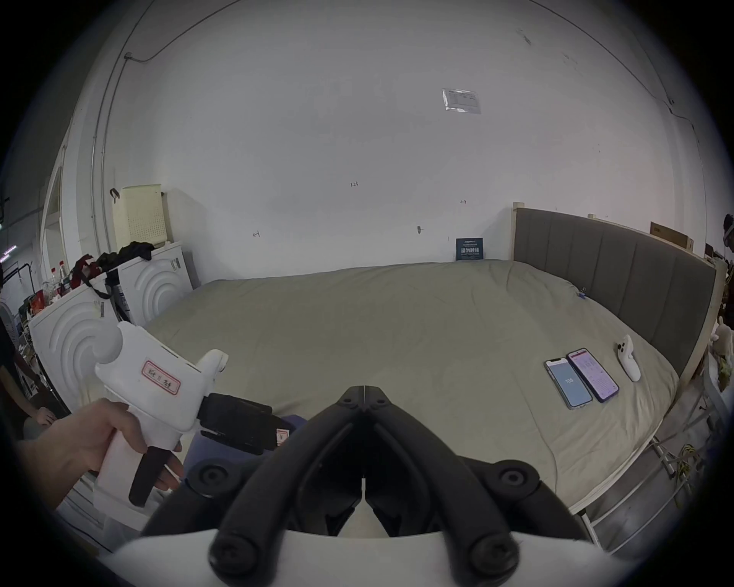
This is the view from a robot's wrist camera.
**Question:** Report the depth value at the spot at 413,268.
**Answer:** approx. 1.042 metres

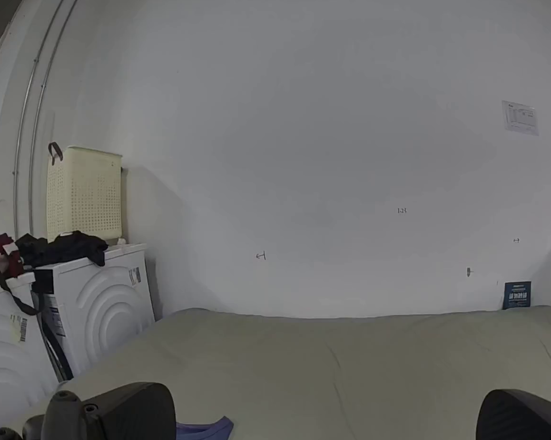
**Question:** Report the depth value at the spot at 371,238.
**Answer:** approx. 1.103 metres

